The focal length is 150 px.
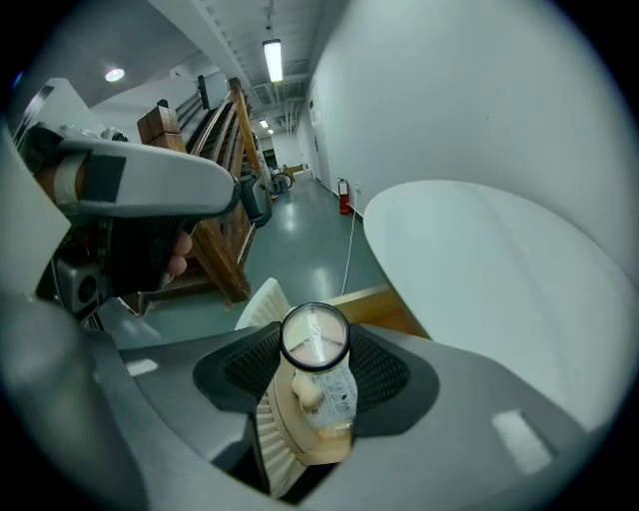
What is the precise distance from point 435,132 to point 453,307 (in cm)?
79.8

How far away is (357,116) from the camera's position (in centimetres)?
101.6

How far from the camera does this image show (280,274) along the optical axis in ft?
4.039

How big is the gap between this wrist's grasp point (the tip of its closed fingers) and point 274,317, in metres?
0.133

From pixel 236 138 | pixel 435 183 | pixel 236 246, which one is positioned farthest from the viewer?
pixel 236 138

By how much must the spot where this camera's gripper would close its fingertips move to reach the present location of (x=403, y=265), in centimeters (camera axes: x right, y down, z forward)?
(7.8, -4.1, 0.7)

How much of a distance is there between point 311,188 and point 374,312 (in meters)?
3.458

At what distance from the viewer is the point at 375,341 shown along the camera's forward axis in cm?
6.5

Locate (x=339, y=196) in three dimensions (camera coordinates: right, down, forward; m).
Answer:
(0.280, -0.686, 1.774)

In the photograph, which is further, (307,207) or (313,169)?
(313,169)

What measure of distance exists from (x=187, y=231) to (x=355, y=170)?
5.413 ft

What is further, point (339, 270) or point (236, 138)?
point (236, 138)

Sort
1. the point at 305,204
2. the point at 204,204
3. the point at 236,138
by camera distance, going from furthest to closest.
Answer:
the point at 305,204 → the point at 236,138 → the point at 204,204

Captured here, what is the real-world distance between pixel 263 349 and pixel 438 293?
118 mm

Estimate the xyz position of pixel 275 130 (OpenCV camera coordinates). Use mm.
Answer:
(-1135, -3294, 3348)

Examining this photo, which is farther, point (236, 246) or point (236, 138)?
point (236, 138)

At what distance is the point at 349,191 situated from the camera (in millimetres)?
1759

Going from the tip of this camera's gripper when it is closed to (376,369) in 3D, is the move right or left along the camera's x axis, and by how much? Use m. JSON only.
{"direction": "right", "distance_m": 0.037}

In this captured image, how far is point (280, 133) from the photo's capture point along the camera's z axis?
3.405m

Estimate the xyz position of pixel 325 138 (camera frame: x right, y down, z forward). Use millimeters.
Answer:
(142, -1815, 2069)

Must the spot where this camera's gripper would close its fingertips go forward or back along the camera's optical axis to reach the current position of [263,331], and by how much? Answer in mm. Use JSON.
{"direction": "back", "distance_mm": 27}

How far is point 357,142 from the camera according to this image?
119.2 centimetres

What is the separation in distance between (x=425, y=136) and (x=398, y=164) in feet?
0.894

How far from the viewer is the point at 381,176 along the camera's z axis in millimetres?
1013

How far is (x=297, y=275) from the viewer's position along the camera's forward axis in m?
1.191

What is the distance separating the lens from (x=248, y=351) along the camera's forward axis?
60mm

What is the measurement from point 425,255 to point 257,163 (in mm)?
2786
